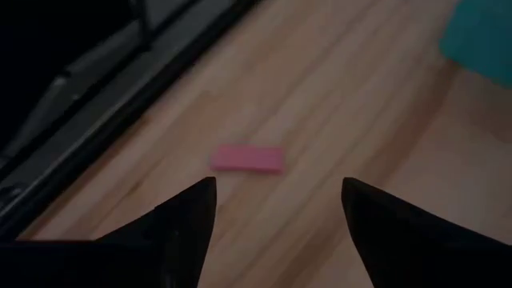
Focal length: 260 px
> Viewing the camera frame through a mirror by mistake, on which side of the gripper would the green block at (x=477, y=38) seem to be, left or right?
left
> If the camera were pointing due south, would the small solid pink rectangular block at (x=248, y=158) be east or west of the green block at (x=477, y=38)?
east
